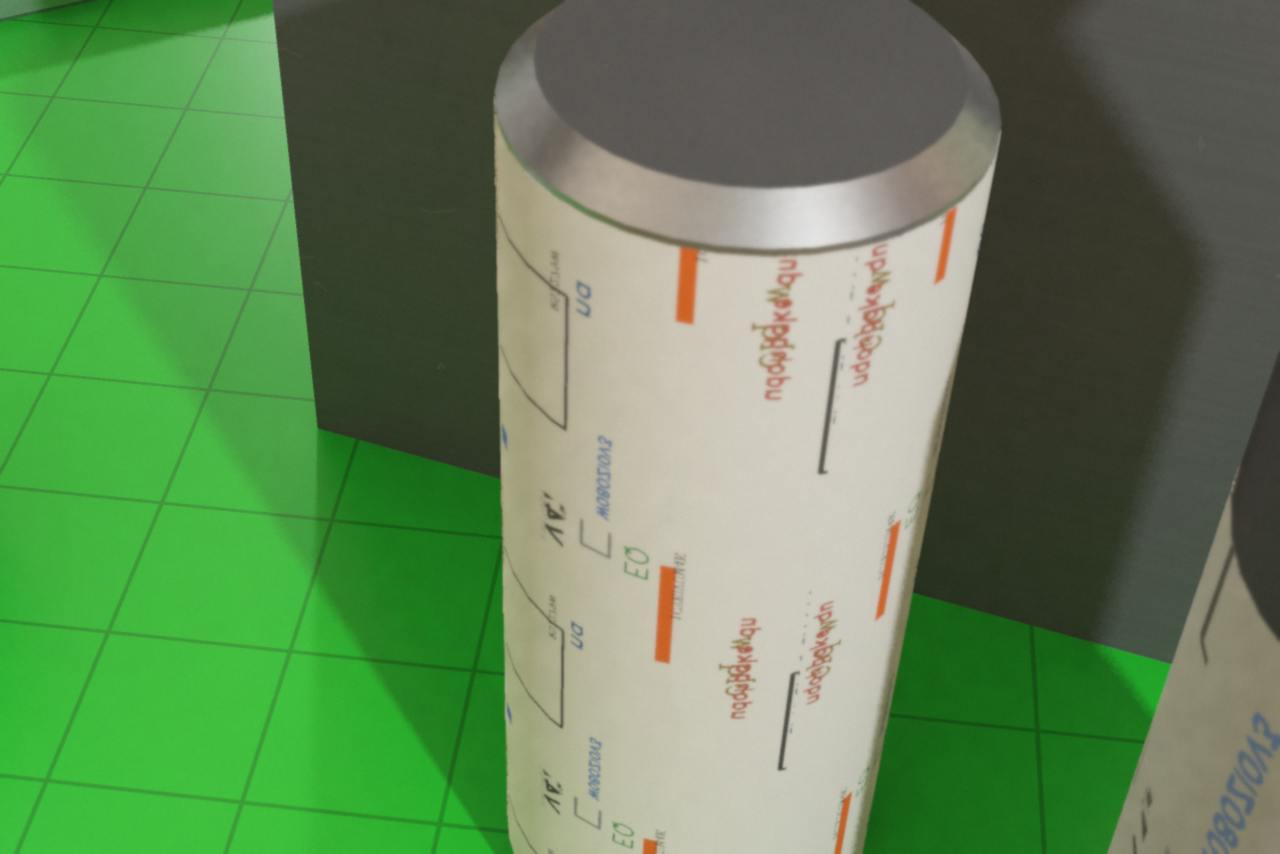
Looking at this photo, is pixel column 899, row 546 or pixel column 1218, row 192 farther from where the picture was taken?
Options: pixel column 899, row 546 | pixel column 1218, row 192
pixel column 1218, row 192
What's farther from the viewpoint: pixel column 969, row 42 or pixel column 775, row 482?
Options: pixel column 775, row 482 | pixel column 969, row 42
pixel column 969, row 42
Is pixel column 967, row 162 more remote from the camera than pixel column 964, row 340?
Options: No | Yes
No
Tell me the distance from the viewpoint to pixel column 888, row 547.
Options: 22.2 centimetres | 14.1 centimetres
22.2 centimetres
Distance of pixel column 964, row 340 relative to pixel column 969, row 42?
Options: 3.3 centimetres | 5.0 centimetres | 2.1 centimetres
5.0 centimetres
